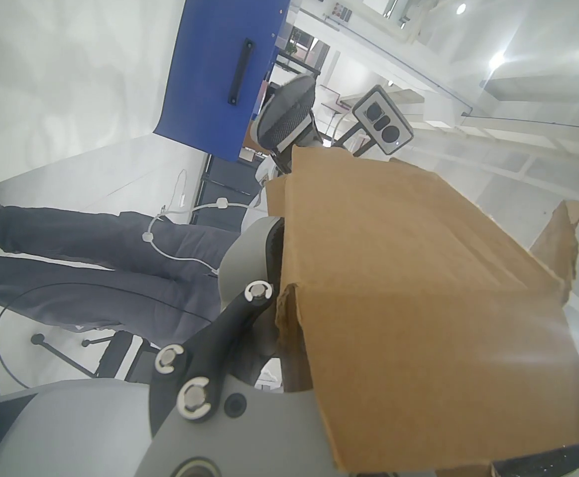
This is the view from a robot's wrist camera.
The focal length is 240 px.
pixel column 382, row 69 z-depth: 4.99 m
pixel column 50, row 108 distance from lens: 0.22 m
farther target (pixel column 514, row 128, pixel column 446, row 14): Pixel column 446, row 14
